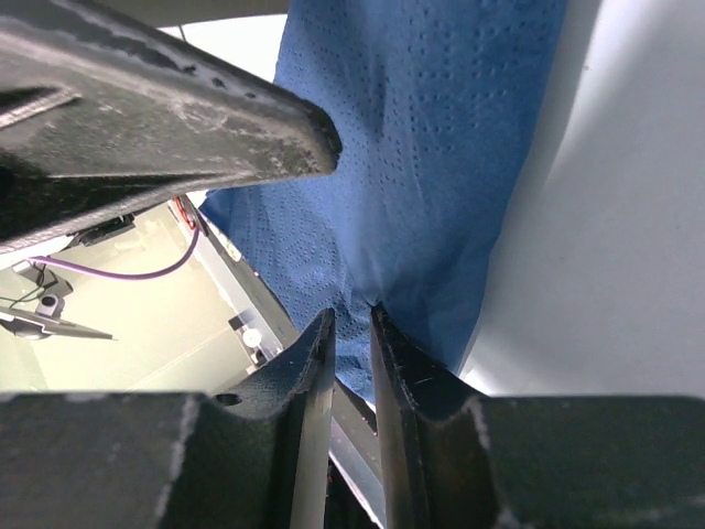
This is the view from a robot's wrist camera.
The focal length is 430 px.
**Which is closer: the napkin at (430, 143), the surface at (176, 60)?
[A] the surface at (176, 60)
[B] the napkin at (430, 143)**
A

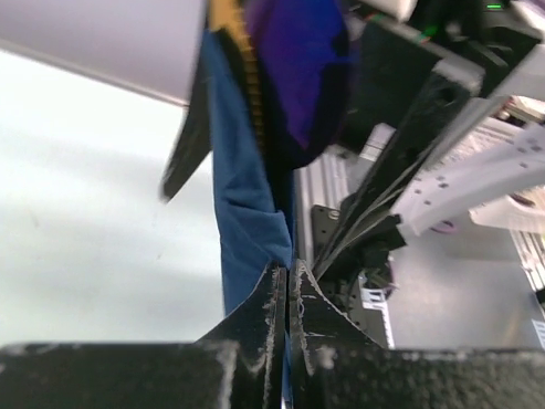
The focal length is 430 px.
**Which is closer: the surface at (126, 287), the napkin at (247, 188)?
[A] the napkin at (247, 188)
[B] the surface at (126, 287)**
A

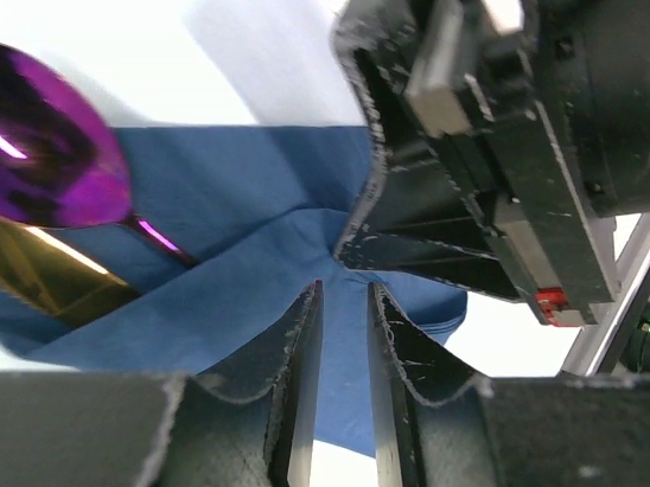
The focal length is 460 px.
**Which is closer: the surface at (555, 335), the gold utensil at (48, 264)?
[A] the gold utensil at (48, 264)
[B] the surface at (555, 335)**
A

